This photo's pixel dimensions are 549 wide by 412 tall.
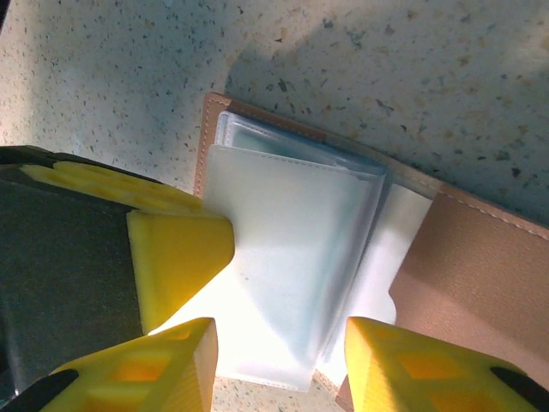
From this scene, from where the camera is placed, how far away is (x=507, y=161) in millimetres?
94

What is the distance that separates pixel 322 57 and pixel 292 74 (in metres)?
0.013

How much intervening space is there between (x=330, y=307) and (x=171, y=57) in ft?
0.433

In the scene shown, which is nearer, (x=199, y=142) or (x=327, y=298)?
(x=327, y=298)

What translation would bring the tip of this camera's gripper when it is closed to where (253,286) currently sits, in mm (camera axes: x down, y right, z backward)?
(-8, -9, -23)

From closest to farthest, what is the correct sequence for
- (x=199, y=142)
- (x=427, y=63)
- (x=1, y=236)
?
(x=1, y=236)
(x=427, y=63)
(x=199, y=142)

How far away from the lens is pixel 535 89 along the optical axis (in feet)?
0.283

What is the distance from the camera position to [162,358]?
6.9cm

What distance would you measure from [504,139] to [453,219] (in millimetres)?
26

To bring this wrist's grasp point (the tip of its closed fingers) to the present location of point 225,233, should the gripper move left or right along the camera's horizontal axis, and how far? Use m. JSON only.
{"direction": "left", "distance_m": 0.018}

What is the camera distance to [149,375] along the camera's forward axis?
7.2 centimetres

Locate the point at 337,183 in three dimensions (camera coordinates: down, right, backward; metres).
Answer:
(-0.008, 0.019, -0.103)

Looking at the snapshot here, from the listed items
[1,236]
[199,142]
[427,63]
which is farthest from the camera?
[199,142]

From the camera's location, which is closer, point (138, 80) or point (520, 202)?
point (520, 202)

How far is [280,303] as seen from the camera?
0.115m

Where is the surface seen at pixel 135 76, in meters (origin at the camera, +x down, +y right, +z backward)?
(-0.070, -0.074, -0.176)

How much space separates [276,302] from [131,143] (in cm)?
13.5

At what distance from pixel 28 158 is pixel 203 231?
61mm

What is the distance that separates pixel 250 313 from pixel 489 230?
0.263 feet

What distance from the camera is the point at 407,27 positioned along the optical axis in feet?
0.324

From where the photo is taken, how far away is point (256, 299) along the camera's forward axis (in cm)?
11.7

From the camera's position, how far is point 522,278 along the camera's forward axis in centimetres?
9.3

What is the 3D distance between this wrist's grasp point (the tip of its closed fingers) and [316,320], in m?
0.027

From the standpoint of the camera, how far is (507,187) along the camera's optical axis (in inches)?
3.76

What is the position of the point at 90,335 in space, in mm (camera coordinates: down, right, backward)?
(33, -49, -88)

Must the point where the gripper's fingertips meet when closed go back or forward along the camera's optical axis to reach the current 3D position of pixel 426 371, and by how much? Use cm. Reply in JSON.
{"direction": "back", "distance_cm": 2.2}

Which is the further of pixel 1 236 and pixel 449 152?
pixel 449 152
